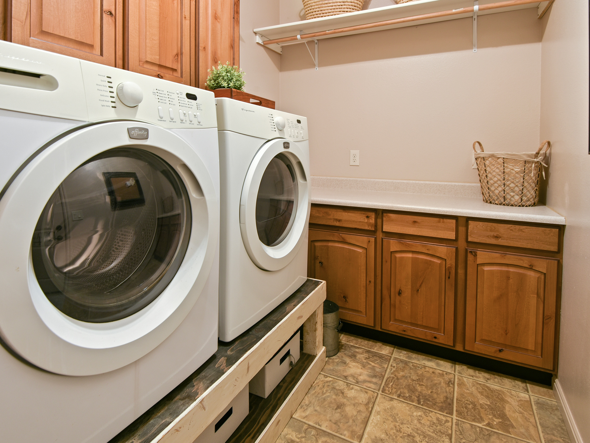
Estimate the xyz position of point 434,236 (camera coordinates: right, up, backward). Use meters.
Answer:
(0.72, -0.08, -1.78)

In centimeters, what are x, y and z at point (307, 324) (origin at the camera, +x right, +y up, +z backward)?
(6, -50, -172)

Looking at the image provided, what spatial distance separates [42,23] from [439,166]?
6.84 feet

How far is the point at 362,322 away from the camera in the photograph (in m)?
2.03

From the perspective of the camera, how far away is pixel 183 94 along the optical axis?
94 centimetres

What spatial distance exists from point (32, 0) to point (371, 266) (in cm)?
175

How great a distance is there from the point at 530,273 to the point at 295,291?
1.08 m

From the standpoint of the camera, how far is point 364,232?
197 cm

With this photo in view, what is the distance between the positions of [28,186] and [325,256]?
65.3 inches

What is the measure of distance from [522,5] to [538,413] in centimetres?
202

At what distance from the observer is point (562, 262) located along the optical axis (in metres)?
1.52

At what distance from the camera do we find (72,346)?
69 centimetres

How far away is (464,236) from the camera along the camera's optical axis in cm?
172

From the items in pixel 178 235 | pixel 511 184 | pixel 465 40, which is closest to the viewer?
pixel 178 235

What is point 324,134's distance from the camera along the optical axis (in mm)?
2647

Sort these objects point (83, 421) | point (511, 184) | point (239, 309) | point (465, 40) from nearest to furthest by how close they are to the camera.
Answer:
point (83, 421), point (239, 309), point (511, 184), point (465, 40)

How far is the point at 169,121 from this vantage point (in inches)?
35.0

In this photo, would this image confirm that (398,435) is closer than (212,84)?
Yes

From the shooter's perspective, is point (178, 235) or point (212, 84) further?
point (212, 84)

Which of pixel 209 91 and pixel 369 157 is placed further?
pixel 369 157

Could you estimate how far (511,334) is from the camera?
1.65m

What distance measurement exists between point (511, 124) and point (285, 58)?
5.46 feet

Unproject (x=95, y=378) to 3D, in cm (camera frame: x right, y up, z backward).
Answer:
(-42, -33, -75)
